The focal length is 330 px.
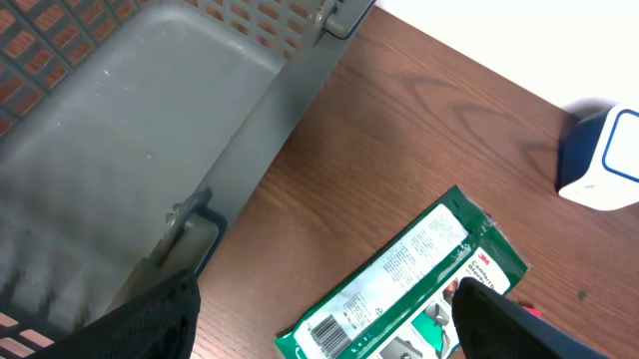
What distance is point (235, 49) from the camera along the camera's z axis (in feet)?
1.353

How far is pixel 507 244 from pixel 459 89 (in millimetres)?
235

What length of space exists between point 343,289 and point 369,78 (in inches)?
11.42

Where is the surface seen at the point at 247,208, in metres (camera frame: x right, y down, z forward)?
(-0.088, 0.035, 0.379)

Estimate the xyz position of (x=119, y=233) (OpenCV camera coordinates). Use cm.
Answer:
(-21.1, 5.7, 33.4)

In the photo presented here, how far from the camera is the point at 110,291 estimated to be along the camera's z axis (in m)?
0.318

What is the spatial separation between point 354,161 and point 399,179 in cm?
6.4

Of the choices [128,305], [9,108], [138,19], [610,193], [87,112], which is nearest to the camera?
[128,305]

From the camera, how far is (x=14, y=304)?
0.983 ft

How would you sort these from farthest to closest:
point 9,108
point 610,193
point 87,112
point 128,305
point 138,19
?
point 610,193
point 138,19
point 87,112
point 9,108
point 128,305

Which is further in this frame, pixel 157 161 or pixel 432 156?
pixel 432 156

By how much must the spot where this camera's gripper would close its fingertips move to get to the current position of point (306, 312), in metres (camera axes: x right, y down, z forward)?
(-0.017, 0.113, 0.262)

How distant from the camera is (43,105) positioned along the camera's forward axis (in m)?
0.343

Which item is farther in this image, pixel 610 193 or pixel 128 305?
pixel 610 193

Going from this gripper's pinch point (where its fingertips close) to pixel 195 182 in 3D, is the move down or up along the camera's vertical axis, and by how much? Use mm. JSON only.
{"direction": "up", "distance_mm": 30}

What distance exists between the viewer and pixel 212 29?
16.06 inches

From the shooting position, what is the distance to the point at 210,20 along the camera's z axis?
15.84 inches

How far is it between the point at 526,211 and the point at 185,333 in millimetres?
479

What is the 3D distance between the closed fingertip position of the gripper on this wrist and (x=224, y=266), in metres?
0.289

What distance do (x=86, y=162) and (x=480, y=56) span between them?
0.553 metres

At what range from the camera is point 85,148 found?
0.351 m

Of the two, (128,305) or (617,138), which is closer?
(128,305)

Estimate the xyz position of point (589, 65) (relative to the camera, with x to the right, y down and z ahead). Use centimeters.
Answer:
(36.5, -15.6, 43.8)

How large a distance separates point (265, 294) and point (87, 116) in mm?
281

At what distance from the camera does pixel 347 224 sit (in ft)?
1.297

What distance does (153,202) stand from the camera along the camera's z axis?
1.144ft

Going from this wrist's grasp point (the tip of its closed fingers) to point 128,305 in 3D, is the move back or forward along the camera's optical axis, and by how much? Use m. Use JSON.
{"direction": "back", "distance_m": 0.022}
